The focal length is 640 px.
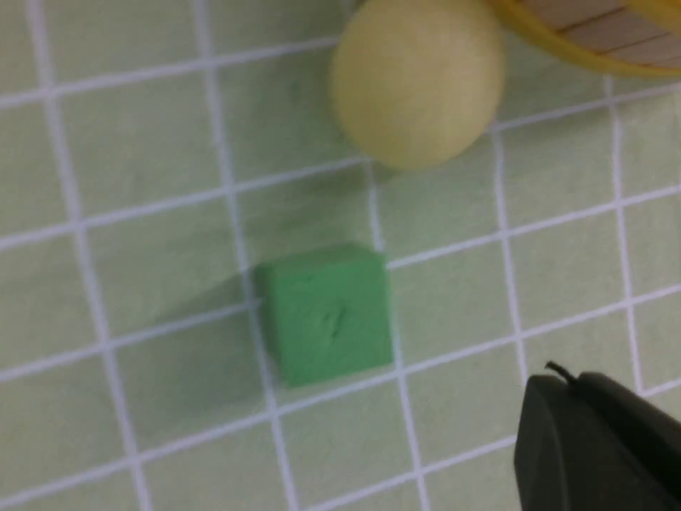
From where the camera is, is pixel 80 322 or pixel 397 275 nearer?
pixel 80 322

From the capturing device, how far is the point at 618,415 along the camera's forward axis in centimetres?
10.2

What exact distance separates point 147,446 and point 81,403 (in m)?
0.027

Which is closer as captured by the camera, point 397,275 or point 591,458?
point 591,458

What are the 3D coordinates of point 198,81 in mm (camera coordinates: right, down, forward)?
(-46, -57, 207)

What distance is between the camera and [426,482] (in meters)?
0.244

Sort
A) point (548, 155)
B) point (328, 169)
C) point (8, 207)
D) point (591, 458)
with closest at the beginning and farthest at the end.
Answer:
point (591, 458), point (8, 207), point (328, 169), point (548, 155)

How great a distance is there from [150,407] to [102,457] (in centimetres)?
2.3

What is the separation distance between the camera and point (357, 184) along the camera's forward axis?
0.736 feet

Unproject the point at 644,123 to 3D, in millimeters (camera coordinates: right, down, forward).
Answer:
(116, -51, 251)

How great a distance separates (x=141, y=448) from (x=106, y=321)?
0.046 metres

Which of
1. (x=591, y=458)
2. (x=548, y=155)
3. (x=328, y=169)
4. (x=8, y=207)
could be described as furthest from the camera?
(x=548, y=155)

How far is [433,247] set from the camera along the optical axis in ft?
0.770

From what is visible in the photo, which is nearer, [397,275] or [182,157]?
[182,157]

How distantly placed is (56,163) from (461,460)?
179 millimetres

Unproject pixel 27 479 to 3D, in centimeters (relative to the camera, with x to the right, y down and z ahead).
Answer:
(-10.3, 7.4, 20.7)

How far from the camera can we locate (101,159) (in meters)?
0.202

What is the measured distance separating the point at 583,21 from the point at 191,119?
0.134 metres

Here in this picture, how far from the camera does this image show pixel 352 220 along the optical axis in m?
0.225

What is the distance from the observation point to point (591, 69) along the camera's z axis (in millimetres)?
242

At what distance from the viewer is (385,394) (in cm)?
23.6

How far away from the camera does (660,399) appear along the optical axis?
0.873 feet

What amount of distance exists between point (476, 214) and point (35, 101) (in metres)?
0.153
